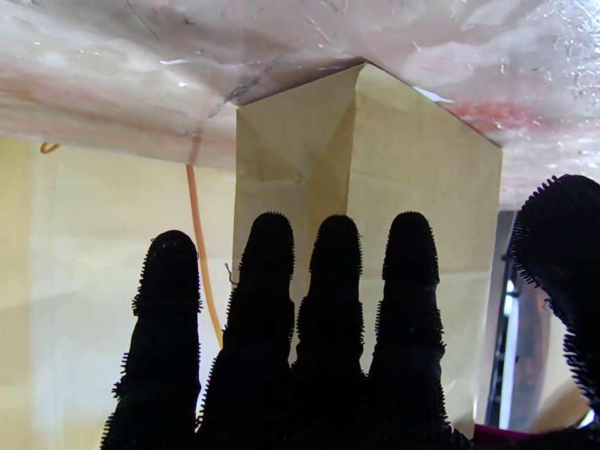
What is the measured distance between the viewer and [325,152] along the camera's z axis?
18.1 cm

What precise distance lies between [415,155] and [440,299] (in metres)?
0.099

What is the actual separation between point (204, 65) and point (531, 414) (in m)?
1.931

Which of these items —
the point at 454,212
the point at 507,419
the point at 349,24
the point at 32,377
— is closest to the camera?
the point at 349,24

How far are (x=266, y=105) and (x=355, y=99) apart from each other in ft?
0.233

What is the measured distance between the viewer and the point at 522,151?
308 mm

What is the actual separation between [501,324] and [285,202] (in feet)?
3.527

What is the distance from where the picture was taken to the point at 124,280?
473 millimetres

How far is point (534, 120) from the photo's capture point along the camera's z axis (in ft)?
0.757

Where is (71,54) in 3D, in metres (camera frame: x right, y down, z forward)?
(-0.116, -0.087, 0.178)

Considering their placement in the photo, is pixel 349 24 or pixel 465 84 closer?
pixel 349 24

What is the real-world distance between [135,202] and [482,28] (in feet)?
1.544

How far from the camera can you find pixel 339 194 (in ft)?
0.567

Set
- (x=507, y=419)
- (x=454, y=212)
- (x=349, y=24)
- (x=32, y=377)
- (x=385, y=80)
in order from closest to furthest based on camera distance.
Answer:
(x=349, y=24) → (x=385, y=80) → (x=454, y=212) → (x=32, y=377) → (x=507, y=419)

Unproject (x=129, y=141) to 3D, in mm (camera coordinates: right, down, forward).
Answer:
(-175, -86, 358)

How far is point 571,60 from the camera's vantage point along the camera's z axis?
15.1cm

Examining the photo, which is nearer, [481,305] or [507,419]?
[481,305]

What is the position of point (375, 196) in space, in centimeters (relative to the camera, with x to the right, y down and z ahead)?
(4.0, -1.5, 17.9)

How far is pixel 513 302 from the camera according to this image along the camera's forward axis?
4.428 ft

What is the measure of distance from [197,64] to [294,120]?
0.190ft

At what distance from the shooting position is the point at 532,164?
0.356 m

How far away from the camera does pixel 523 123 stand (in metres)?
0.238

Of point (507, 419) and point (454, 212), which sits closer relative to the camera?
point (454, 212)
